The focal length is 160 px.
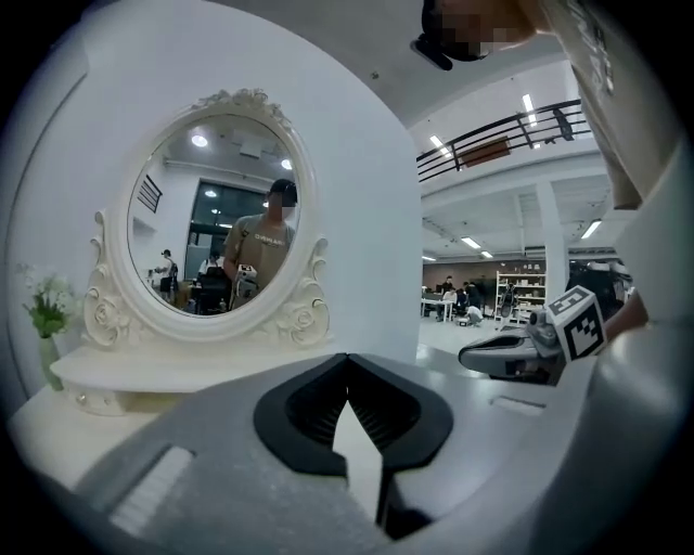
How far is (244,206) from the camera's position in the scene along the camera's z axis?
1.304 feet

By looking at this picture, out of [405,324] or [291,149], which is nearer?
[291,149]

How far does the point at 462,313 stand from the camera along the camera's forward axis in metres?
4.08

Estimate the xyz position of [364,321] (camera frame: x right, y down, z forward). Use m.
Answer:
(0.067, 0.176, 0.592)

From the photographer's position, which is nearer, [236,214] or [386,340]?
[236,214]

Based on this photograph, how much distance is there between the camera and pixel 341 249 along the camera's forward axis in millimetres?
534

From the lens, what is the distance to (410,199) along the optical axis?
813mm

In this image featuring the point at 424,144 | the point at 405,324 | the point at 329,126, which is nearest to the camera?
the point at 329,126

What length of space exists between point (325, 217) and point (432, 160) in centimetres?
372.5

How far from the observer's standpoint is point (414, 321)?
80.2cm

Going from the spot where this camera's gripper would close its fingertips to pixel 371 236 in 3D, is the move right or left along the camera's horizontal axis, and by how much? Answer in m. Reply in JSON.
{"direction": "right", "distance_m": 0.088}

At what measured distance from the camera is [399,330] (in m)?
0.72

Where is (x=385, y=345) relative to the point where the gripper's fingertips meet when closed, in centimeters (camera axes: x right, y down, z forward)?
(15.9, 25.5, 55.3)

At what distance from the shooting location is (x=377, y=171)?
0.66 meters

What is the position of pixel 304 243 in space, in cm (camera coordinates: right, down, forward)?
(-11.7, -8.5, 43.6)

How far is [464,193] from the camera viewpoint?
222.2 centimetres

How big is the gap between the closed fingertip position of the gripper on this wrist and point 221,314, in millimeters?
377

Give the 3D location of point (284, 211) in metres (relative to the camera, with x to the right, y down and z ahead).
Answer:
(-0.179, -0.180, 0.438)

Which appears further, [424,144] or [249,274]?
[424,144]

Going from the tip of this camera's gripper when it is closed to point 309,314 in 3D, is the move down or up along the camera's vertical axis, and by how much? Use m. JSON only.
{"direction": "down", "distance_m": 0.059}

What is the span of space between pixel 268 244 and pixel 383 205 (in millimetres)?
502

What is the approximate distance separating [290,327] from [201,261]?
291 millimetres

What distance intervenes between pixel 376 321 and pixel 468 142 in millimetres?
3840

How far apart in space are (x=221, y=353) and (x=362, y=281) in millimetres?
481

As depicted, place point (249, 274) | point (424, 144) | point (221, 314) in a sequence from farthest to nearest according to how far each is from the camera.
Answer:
point (424, 144)
point (249, 274)
point (221, 314)

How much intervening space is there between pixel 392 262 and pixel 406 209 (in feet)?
1.03

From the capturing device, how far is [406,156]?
0.83 meters
